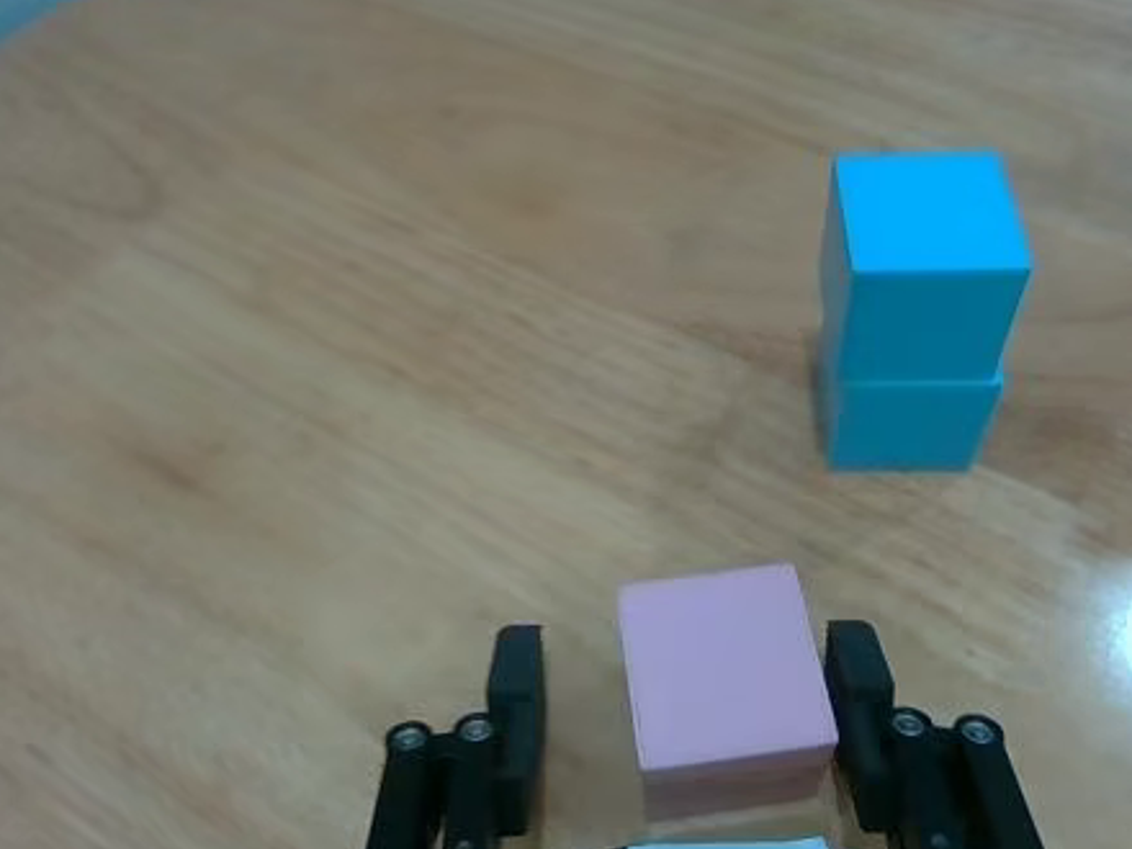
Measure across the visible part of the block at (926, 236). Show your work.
Real span ≈ 4.1 cm
Edges: (926, 153), (926, 379)
Apparent span = 379 − 153 = 226 px
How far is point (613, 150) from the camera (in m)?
0.277
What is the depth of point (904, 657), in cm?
18.6
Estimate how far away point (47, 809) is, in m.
0.176
